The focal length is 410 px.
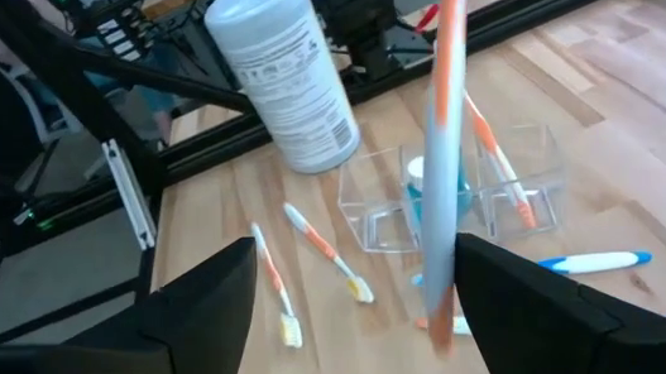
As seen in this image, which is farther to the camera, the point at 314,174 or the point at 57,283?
the point at 57,283

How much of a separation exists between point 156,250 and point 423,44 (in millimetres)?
458

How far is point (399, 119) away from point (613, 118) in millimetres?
231

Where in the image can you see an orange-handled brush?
(506,174)

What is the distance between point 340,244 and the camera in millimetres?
434

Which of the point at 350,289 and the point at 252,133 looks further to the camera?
the point at 252,133

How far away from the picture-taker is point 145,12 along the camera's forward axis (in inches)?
55.17

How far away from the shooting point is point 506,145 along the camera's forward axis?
44.7 centimetres

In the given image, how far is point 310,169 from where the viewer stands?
51.2 cm

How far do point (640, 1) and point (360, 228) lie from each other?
1.534 ft

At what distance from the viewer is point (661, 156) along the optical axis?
0.38m

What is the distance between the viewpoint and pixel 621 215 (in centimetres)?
35.4

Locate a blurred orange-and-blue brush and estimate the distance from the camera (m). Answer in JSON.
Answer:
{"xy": [440, 153], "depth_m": 0.104}

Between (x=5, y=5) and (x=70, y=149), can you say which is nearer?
(x=5, y=5)

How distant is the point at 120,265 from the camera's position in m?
1.85

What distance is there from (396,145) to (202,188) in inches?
10.96

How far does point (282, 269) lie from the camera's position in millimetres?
437

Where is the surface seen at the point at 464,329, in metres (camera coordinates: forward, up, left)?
(0.330, -0.114, -0.105)

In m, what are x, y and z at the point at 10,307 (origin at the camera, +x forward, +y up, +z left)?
(1.903, -0.576, 1.537)
